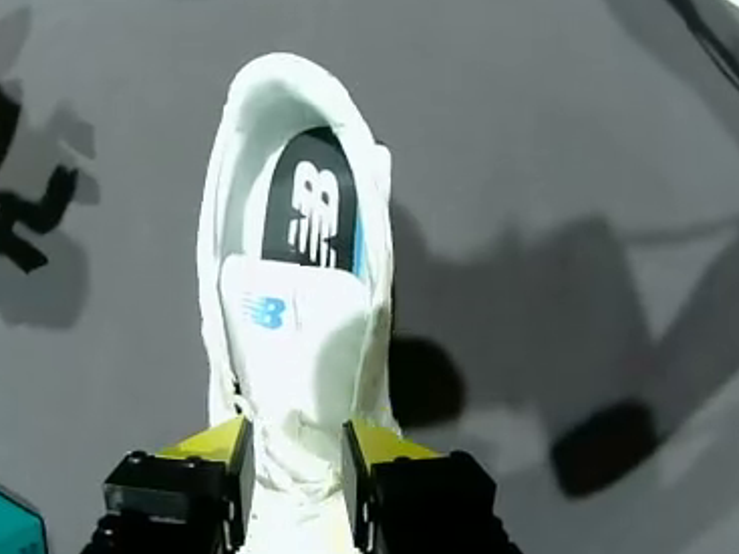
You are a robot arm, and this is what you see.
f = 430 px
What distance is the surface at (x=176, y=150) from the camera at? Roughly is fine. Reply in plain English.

The camera is 27 centimeters from the surface at (x=176, y=150).

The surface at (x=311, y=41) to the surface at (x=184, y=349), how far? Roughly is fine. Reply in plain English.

Approximately 23 centimeters.

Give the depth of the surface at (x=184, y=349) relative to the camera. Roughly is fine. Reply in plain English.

26 centimeters or so.

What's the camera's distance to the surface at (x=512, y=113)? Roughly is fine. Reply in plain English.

The surface at (x=512, y=113) sits about 27 centimeters away.

